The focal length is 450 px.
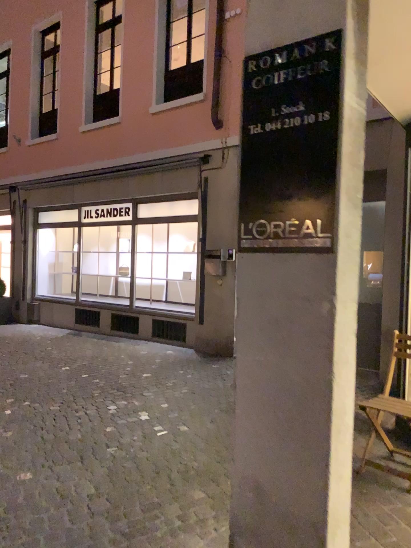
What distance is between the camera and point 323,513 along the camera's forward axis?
1.34 metres

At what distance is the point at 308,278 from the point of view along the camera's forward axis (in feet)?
4.54

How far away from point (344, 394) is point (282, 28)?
3.82 feet

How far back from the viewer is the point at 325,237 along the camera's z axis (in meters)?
1.35

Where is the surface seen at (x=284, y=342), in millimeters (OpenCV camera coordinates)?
(253, 236, 1433)

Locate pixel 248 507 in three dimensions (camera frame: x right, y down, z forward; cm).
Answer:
(14, 79, 149)

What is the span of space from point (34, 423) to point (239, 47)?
11.2 ft

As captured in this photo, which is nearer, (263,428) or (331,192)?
(331,192)

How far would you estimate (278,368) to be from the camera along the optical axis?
4.74 feet

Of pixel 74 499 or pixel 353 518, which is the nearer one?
pixel 353 518

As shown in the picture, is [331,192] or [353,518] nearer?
[331,192]

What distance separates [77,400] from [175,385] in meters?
1.08

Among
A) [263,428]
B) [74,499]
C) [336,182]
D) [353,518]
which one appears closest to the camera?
[336,182]

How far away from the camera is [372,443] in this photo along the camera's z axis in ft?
10.2

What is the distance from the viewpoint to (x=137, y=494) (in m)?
2.64

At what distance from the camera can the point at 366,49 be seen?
6.15 feet

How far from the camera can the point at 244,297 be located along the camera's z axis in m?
1.51

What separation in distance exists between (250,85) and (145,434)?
2.87 metres

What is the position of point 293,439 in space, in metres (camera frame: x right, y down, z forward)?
(0.28, 0.53, 1.41)

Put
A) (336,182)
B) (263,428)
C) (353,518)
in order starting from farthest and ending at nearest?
1. (353,518)
2. (263,428)
3. (336,182)

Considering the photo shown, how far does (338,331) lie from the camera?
1341 millimetres

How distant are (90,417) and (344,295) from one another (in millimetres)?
3232

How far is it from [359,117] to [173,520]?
2120 mm
